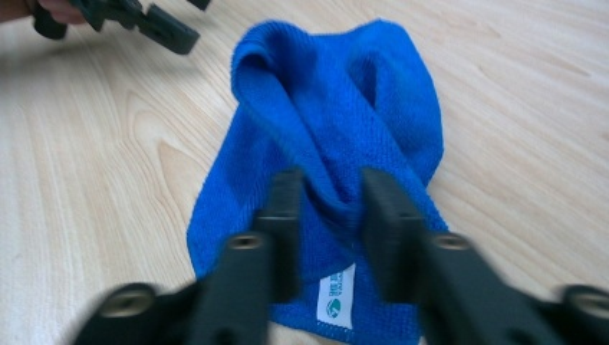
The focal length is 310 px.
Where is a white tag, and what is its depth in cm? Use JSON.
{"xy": [335, 299], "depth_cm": 13.2}
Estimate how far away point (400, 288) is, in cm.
7.6
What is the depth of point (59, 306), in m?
0.152
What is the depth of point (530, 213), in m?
0.166
